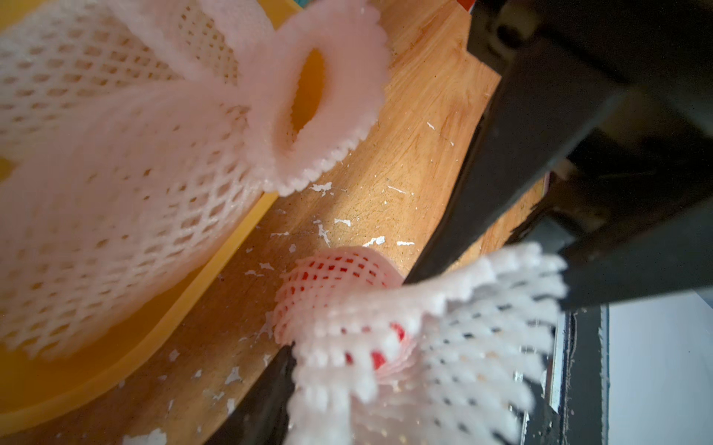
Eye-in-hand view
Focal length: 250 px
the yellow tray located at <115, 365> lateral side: left
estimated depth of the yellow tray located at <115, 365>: 8.6 cm
